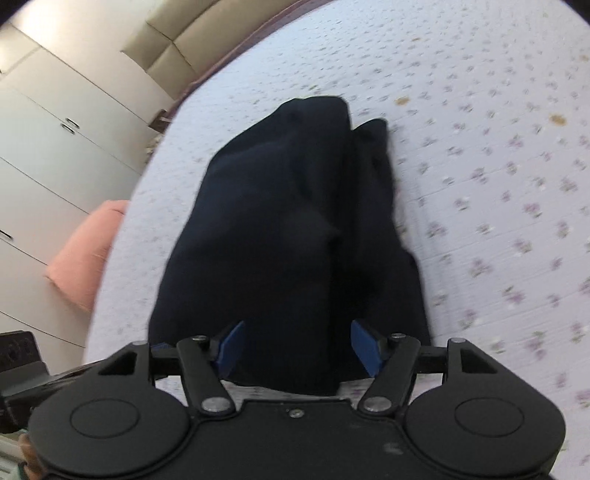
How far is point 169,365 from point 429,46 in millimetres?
562

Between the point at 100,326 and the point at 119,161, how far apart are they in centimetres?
147.6

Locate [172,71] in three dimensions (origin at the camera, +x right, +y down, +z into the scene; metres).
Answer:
(-0.740, -1.108, 1.217)

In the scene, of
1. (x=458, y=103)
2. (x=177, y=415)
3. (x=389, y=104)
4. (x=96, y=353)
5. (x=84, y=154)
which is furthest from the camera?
(x=84, y=154)

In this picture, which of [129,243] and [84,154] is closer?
[129,243]

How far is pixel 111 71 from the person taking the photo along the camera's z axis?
1.332m

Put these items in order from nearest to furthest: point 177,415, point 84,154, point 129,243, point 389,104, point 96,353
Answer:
point 177,415
point 389,104
point 96,353
point 129,243
point 84,154

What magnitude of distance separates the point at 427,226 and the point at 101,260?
3.887 feet

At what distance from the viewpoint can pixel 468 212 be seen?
8.16 inches

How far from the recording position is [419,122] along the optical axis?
282 mm

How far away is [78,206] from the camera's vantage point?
49.35 inches

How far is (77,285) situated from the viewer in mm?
888

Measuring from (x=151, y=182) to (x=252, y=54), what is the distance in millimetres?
719

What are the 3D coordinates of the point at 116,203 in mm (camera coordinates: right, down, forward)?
(-875, -267, 1098)

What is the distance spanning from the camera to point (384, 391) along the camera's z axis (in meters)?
0.062

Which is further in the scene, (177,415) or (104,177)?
(104,177)

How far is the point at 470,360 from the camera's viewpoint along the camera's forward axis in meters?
0.075

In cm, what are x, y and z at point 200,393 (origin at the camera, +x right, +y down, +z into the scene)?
(-2.5, 3.4, 6.1)

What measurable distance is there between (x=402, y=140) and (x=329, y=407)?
309 mm

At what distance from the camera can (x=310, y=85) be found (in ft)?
1.578

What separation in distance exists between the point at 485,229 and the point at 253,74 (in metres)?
0.870

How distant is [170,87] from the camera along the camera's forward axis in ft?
4.286

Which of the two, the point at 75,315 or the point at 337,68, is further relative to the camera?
the point at 75,315
